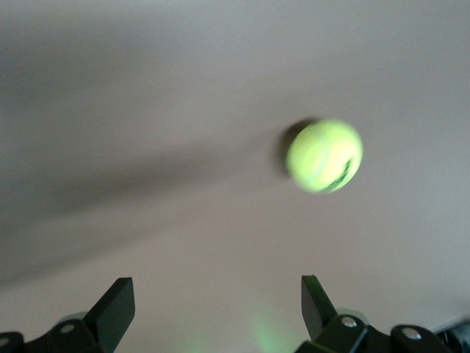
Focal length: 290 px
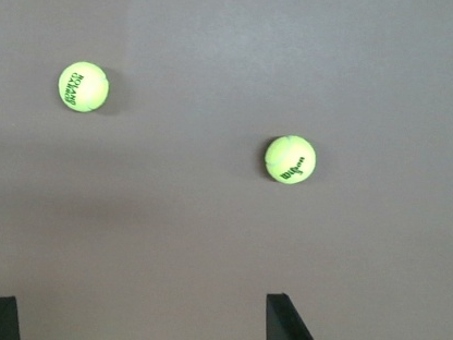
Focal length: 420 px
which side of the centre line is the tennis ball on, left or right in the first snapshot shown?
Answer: Right
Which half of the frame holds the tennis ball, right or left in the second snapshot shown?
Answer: Left
